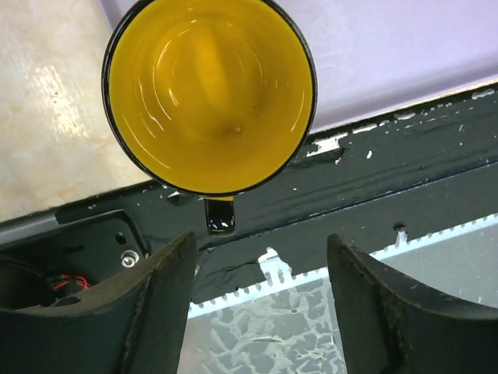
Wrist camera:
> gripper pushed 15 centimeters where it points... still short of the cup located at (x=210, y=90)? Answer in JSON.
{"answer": false}
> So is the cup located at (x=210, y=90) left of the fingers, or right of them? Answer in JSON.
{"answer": "left"}
